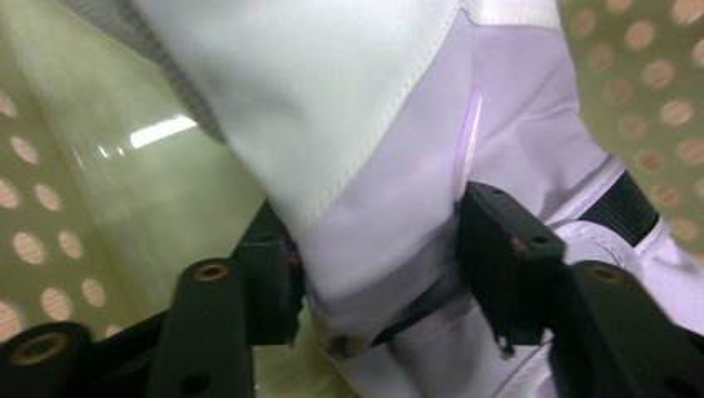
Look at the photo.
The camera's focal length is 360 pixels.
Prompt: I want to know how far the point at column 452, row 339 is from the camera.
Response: 0.092 meters

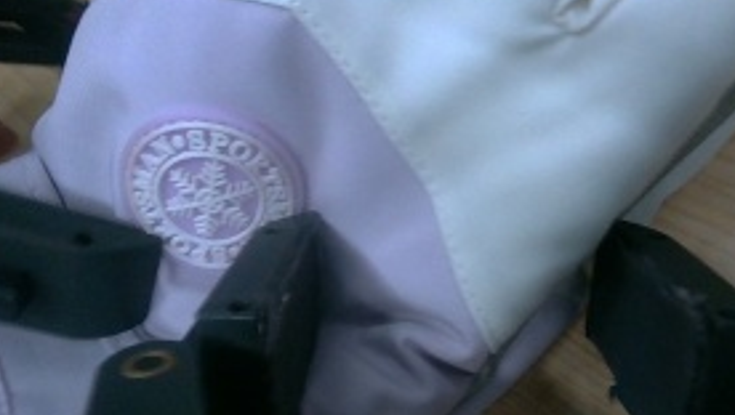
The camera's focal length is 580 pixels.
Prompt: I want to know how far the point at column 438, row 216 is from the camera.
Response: 0.086 meters

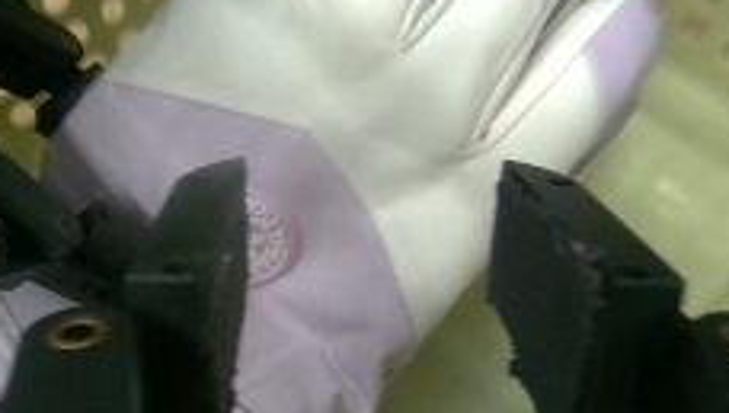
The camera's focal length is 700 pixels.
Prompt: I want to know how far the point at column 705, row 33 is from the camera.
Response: 0.230 meters

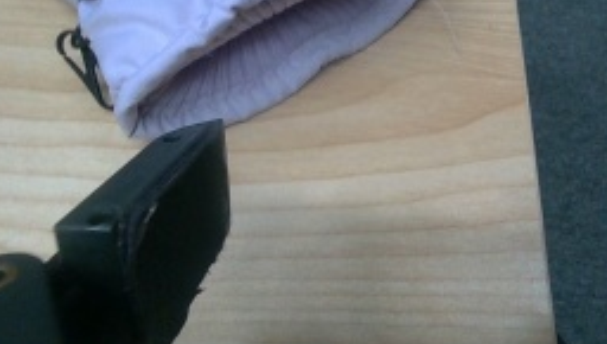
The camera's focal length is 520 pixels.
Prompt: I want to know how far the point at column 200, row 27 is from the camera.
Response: 0.132 meters

